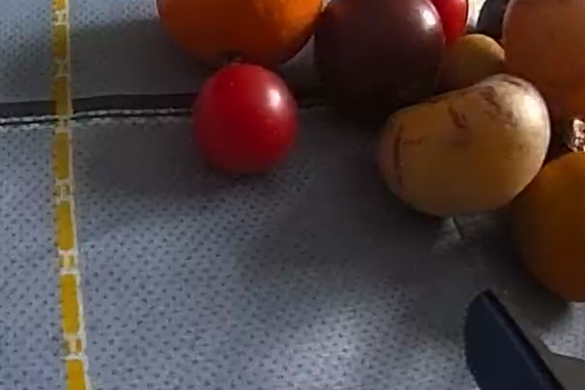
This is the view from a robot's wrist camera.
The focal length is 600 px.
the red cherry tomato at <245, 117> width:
0.026 metres
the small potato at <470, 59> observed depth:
0.173 metres
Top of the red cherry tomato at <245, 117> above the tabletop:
0.022 metres
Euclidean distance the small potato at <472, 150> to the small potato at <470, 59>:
0.054 metres
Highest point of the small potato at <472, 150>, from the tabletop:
0.040 metres
